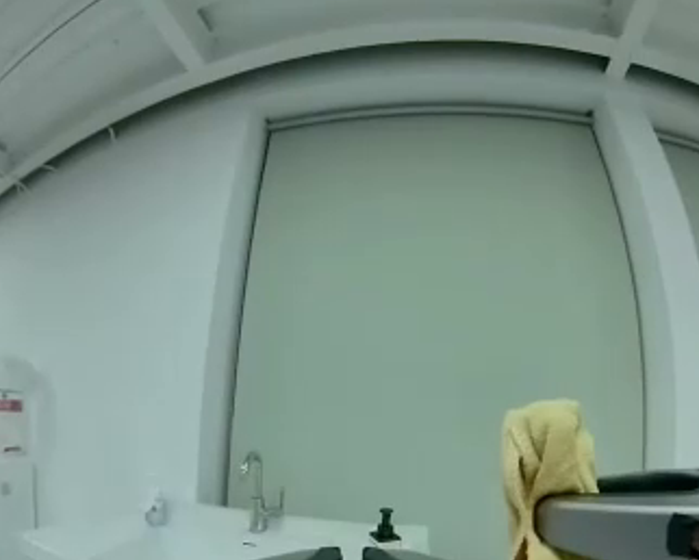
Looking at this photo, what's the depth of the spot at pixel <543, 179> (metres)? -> 1.31
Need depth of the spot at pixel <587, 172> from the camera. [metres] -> 1.29
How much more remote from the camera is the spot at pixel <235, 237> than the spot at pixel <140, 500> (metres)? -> 0.44
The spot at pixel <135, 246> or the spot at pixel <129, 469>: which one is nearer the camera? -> spot at pixel <129, 469>
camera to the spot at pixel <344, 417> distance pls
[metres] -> 1.05
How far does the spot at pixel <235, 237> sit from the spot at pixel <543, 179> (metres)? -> 1.28
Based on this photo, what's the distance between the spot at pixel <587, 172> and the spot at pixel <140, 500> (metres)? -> 2.25
